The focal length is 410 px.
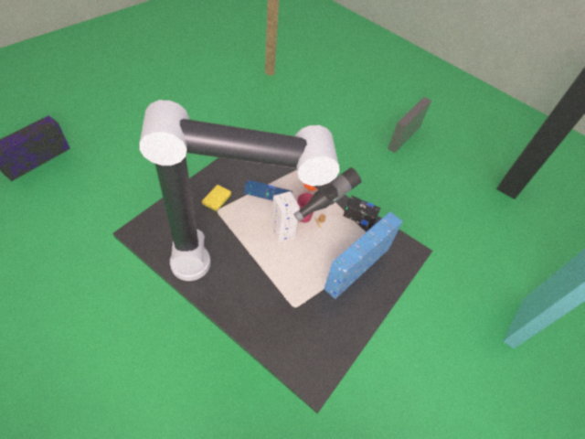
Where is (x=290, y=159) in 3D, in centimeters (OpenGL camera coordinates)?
(-0.6, 15.2, -103.7)

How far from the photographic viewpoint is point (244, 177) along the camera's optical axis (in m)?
1.79

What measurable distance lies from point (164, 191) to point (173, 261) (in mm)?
326

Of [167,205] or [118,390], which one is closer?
[167,205]

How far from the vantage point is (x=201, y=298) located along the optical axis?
1.43m

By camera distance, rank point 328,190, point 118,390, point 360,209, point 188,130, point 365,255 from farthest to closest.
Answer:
point 118,390, point 360,209, point 365,255, point 328,190, point 188,130

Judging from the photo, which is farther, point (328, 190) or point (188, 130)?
point (328, 190)

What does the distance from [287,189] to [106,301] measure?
1.22 meters

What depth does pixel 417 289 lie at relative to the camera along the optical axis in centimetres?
239.4

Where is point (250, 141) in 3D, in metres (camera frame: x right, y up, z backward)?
(-0.103, 0.193, -1.008)

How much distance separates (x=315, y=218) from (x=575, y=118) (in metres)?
1.76

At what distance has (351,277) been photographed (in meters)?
1.44

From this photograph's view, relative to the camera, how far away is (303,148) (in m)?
1.03

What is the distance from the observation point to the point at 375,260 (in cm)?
156.4

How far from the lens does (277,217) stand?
4.987ft

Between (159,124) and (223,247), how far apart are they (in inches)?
27.60

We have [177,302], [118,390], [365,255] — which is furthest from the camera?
[177,302]

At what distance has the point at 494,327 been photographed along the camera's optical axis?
2.29 m

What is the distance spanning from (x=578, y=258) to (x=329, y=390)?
1.48m

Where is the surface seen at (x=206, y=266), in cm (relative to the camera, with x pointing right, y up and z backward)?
(-31.1, -16.9, -147.1)

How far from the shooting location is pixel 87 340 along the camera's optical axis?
6.725 ft

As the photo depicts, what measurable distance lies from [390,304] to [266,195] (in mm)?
657

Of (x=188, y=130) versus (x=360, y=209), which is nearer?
(x=188, y=130)
